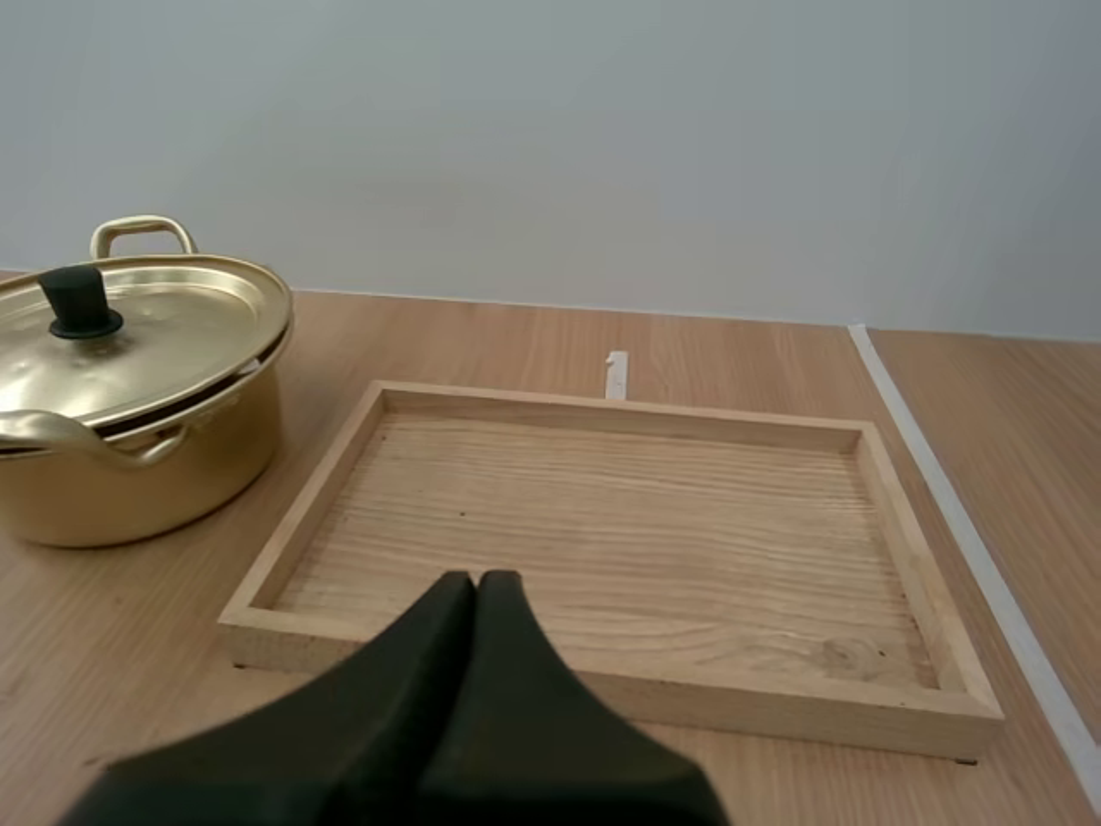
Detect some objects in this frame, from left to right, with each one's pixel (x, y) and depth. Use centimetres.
gold pot lid: [97, 343]; 28.2 cm
gold metal pot: [140, 396]; 25.8 cm
wooden tray: [773, 575]; 27.1 cm

